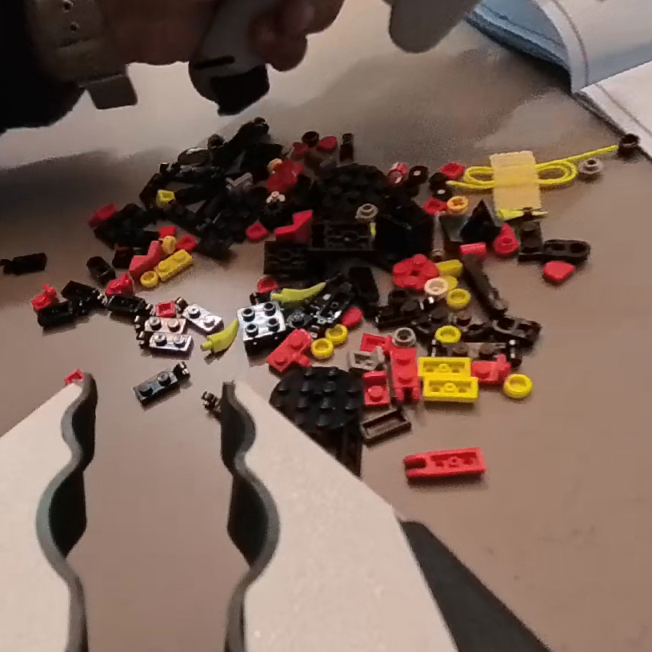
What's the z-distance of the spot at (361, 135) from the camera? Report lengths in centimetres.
32.9

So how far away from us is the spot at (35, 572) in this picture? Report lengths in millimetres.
72

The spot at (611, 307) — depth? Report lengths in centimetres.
25.2

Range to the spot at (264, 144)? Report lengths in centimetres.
32.3

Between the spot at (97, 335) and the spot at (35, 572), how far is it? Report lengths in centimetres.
20.1

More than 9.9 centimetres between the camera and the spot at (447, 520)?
yes

